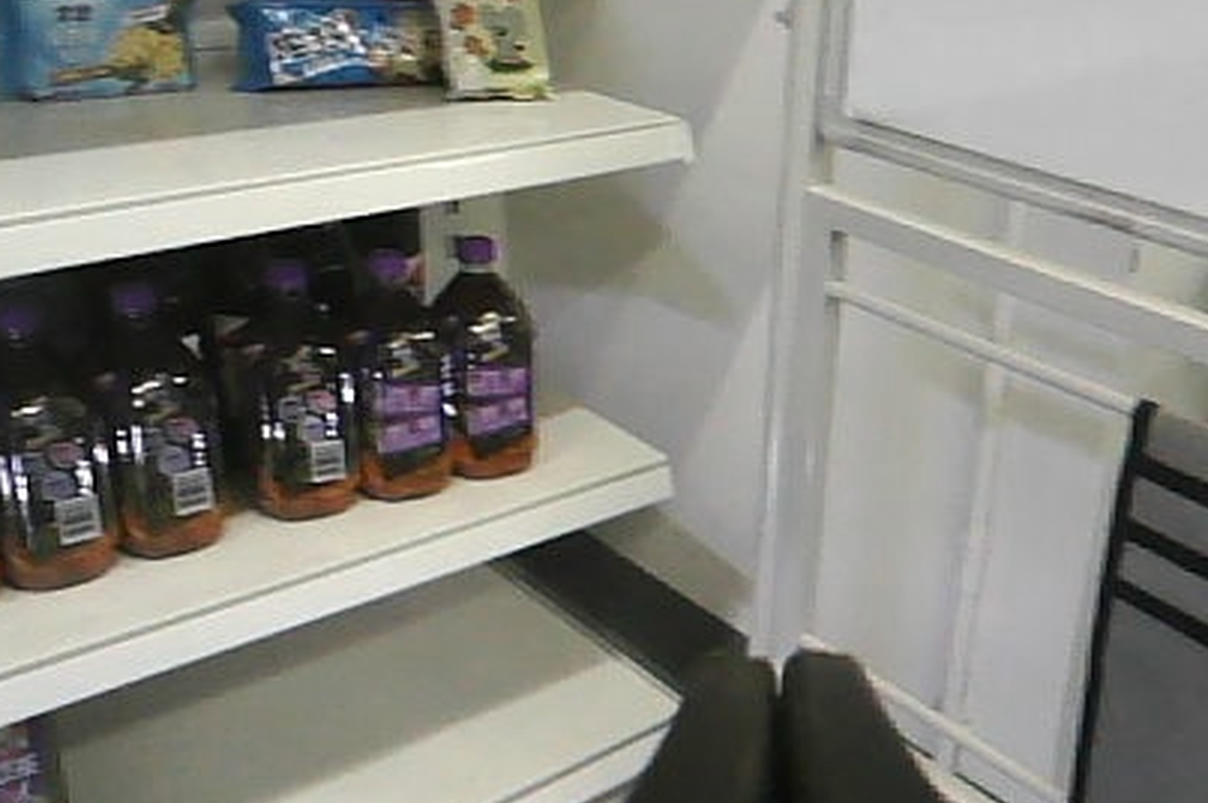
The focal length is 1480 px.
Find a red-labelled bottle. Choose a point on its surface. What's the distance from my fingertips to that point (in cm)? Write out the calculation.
Where the fingertips would meet: pixel (775, 757), depth ~ 12.0 cm
Red-labelled bottle: pixel (487, 328), depth ~ 119.3 cm
Forward = object depth - fingertip depth = 119.3 - 12.0 = 107.3 cm
Right of the fingertips ~ -23.1 cm
Down from the fingertips ~ -7.9 cm
Distance = sqrt(forward**2 + right**2 + down**2) = sqrt(107.3**2 + (-23.1)**2 + (-7.9)**2) = 110.0 cm
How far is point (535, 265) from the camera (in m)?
1.748
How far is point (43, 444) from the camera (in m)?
1.009
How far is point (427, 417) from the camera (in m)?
1.181
